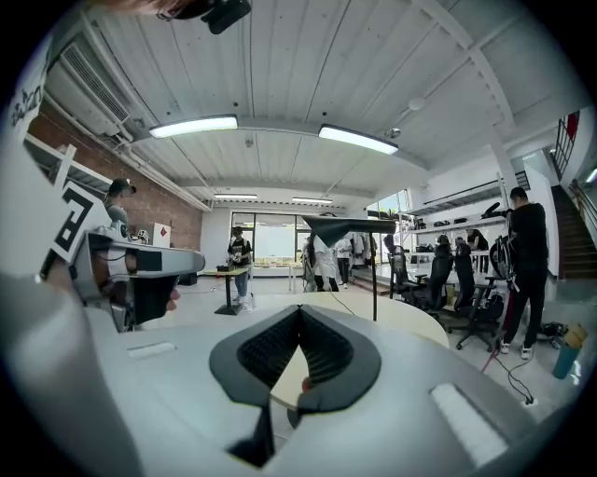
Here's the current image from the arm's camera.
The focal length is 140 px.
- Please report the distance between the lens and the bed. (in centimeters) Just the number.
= bed not visible
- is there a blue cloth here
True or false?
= false
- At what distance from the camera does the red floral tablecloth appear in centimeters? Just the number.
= no red floral tablecloth in this image
- How much distance lies between the red brick wall near (182, 220) and the surface at (242, 174), point to point in centimeters? Just the number.
= 209
